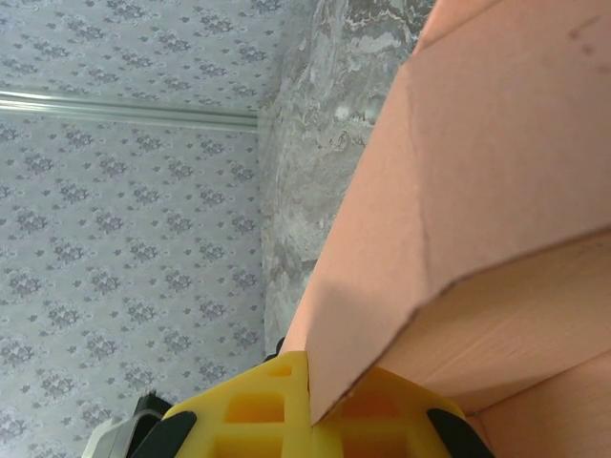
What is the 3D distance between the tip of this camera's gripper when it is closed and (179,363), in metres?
0.67

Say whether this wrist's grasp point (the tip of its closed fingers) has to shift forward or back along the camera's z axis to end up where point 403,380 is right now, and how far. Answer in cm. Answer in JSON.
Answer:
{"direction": "back", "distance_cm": 2.0}

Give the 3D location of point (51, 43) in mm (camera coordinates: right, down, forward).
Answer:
(-411, -299, 593)

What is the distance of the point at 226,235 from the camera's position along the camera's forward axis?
2.510 feet

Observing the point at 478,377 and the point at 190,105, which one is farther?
the point at 190,105

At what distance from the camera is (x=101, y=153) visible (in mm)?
742

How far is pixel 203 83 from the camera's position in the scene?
2.363 ft

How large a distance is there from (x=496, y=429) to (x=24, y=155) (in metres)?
0.85

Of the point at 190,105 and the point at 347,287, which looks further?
the point at 190,105

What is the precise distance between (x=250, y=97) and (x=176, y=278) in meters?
0.40

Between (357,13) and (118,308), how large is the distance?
2.066 feet

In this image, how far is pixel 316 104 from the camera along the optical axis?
0.41m

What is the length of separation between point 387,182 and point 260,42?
25.22 inches

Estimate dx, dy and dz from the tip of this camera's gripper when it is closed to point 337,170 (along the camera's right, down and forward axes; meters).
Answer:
(0.028, -0.091, 0.255)

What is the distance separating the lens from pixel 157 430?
0.06m

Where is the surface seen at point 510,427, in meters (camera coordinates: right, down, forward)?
(0.093, 0.090, 0.168)

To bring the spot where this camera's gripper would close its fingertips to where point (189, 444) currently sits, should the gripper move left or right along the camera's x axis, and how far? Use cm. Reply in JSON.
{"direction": "left", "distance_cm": 1.9}

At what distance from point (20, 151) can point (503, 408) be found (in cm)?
85.9

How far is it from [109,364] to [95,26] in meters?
0.56

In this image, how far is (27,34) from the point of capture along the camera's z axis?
575mm

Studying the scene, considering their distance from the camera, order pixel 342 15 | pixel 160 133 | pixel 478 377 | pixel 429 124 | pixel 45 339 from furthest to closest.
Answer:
pixel 160 133, pixel 45 339, pixel 342 15, pixel 478 377, pixel 429 124

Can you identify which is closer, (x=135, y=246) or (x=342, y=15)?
(x=342, y=15)

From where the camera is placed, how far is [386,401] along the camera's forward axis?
6.8 centimetres

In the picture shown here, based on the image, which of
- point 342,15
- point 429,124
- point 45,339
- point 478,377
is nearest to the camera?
point 429,124

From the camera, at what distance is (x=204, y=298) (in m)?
0.72

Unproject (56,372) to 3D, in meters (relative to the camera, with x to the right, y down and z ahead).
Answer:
(-0.427, 0.245, 0.631)

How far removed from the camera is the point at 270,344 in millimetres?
646
